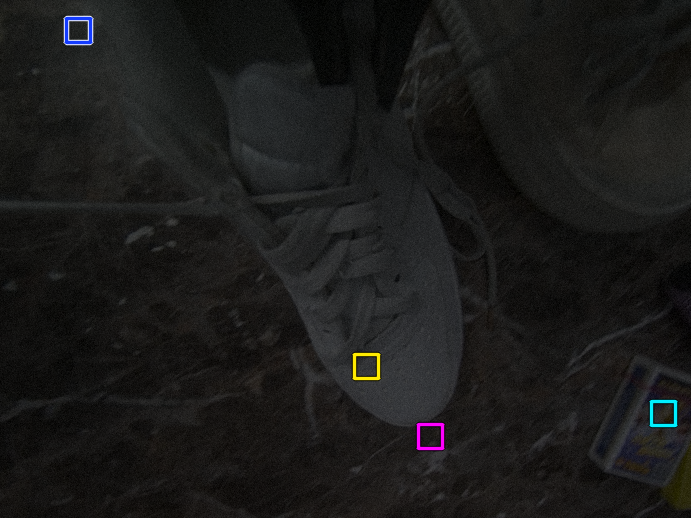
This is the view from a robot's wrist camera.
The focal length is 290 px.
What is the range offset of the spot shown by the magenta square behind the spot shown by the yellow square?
0.066 m

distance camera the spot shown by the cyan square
0.202 m

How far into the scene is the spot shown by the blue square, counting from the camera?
0.178 m

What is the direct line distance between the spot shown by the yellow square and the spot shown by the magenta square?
0.116 m

